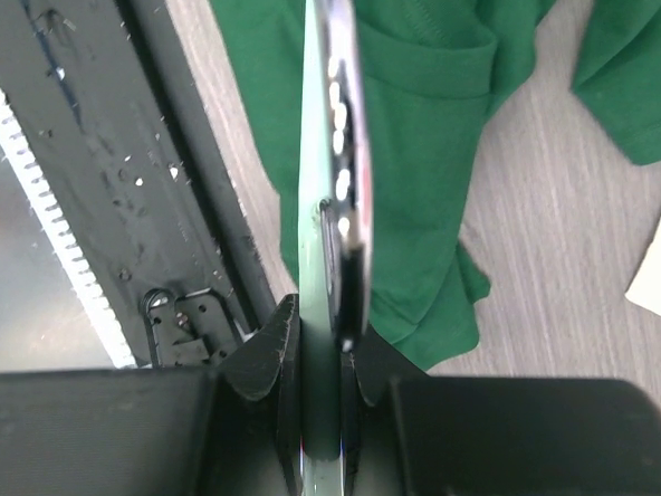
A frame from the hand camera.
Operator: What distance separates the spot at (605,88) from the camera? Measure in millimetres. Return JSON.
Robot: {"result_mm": 244}
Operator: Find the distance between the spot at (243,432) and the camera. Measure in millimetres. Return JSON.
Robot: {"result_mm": 49}
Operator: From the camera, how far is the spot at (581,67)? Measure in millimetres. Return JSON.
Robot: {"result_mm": 244}
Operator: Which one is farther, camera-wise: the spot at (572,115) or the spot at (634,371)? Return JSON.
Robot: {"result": "spot at (634,371)"}
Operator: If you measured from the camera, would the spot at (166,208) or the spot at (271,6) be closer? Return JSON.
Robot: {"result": "spot at (271,6)"}
